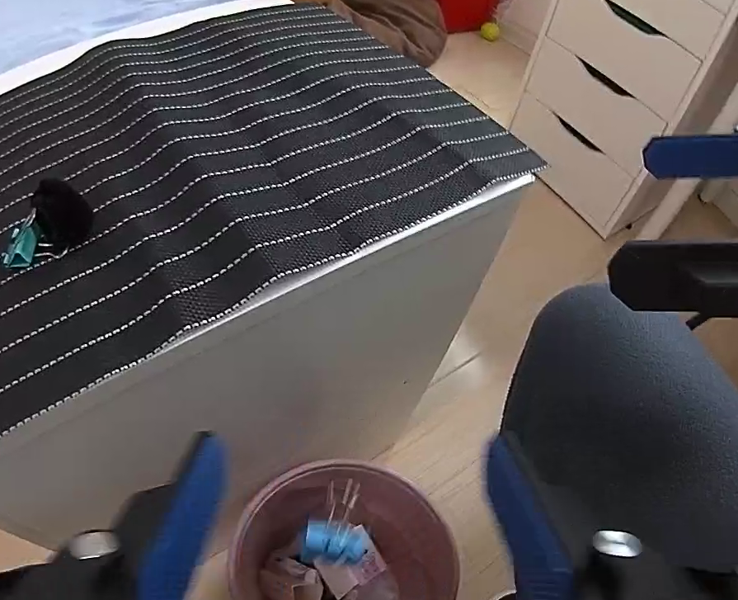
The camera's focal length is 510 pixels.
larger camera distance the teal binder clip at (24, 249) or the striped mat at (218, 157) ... striped mat
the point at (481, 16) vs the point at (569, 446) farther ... point at (481, 16)
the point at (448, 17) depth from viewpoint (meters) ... 1.455
